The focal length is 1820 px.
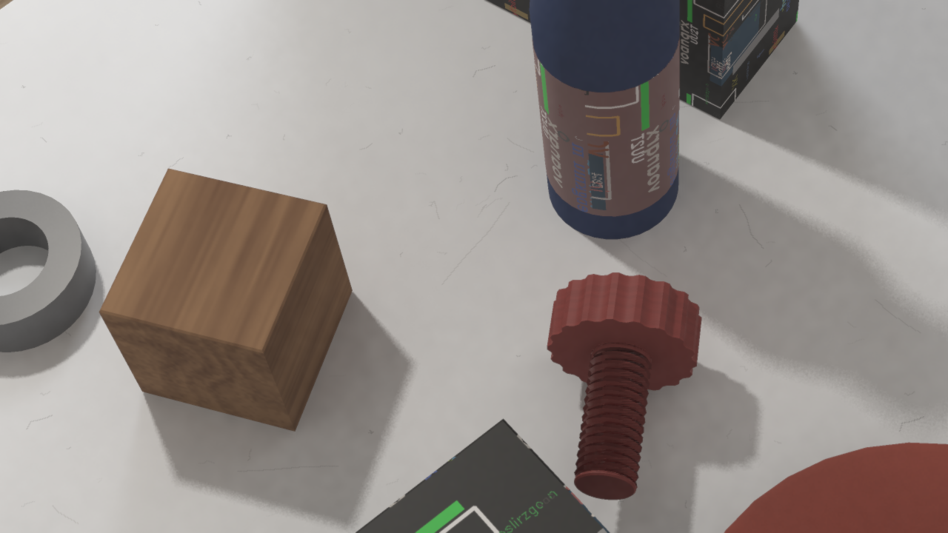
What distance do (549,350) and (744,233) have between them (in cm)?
9.0

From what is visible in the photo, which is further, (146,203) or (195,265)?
(146,203)

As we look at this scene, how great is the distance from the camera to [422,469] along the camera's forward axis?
1.945 feet

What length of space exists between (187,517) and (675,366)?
0.165 m

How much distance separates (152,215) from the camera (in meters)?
0.586

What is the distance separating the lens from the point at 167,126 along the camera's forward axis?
0.675m

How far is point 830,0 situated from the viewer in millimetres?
676

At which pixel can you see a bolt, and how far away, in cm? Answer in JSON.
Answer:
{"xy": [619, 366], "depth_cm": 57.0}

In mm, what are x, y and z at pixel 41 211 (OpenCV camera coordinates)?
(-151, -19, 637)

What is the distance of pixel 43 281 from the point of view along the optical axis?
62.1cm

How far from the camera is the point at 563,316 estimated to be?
576 mm

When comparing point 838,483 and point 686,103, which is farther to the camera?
point 686,103

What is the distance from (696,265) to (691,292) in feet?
0.035

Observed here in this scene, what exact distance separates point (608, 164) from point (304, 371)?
0.121 metres

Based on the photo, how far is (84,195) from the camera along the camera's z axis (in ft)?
2.172

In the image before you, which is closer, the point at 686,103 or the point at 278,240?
the point at 278,240

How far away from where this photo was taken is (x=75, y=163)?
2.197 feet

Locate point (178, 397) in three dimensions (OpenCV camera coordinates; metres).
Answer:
(-0.099, 0.044, 0.610)
